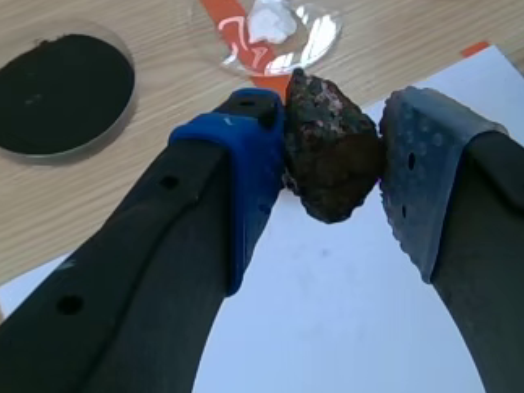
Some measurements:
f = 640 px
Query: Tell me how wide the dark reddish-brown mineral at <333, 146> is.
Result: 2.1 cm
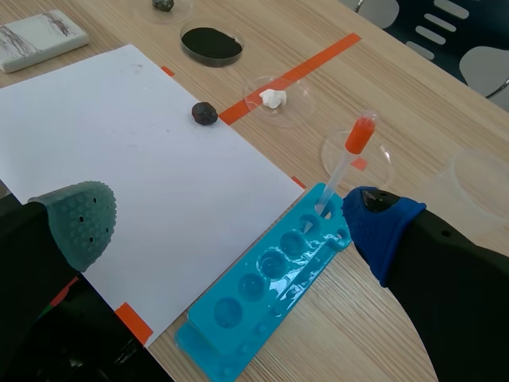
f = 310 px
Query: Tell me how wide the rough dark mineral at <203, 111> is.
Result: 2.8 cm
